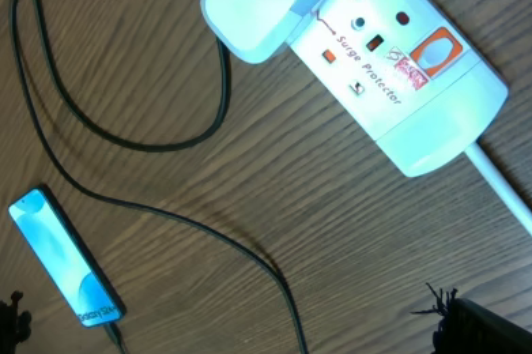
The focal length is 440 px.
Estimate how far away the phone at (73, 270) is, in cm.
45.5
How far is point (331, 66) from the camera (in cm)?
23.8
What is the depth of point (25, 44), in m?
0.38
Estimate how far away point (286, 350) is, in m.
0.37
